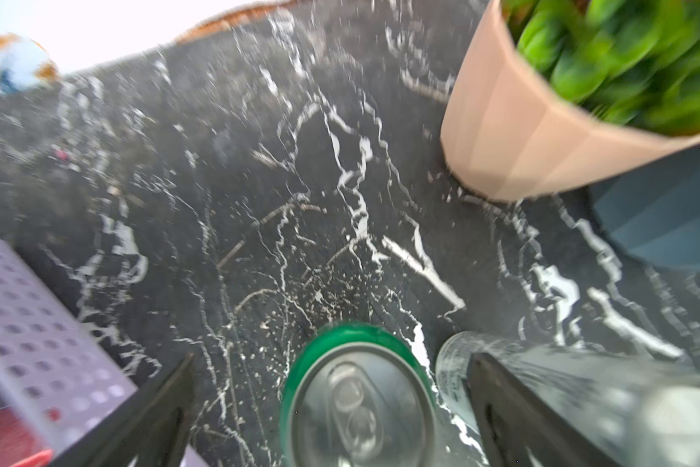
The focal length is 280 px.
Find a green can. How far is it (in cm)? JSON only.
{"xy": [357, 411], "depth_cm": 10.5}
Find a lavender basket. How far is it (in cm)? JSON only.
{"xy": [62, 385], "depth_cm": 15.2}
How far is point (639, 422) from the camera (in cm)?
8.0
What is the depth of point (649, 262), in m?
0.235
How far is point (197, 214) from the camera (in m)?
0.243
